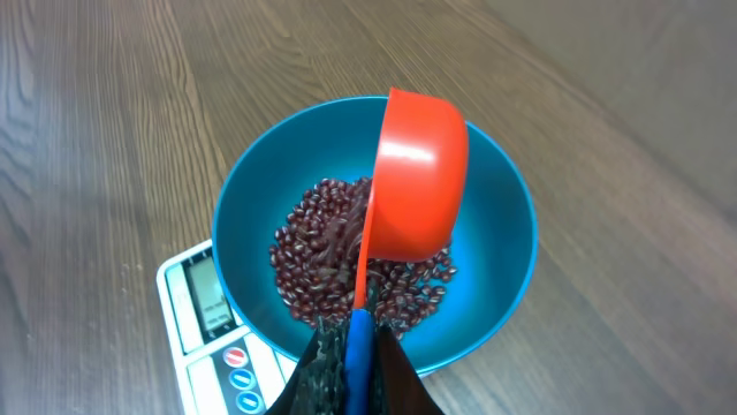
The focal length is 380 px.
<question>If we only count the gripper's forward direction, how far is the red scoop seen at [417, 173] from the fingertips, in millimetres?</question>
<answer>Around 39 mm to go.</answer>
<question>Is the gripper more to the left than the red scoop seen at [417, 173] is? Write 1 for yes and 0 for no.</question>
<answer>1</answer>
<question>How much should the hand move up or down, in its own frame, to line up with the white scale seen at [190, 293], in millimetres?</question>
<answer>The gripper's vertical error to the white scale seen at [190, 293], expressed in its own frame, is 93 mm down.</answer>
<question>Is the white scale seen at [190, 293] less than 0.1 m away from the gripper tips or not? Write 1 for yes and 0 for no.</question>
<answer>0</answer>
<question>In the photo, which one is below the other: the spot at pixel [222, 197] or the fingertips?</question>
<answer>In the photo, the fingertips are below the spot at pixel [222, 197].</answer>
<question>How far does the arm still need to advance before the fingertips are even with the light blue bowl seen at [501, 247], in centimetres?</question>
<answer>Looks like 11.4 cm.</answer>
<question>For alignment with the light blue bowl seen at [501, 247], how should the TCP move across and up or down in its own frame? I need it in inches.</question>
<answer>It's 3.0 in right and 1.5 in down in the gripper's frame.</answer>
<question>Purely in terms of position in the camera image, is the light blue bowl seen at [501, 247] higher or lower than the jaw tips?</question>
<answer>In the camera image, the light blue bowl seen at [501, 247] appears higher than the jaw tips.</answer>
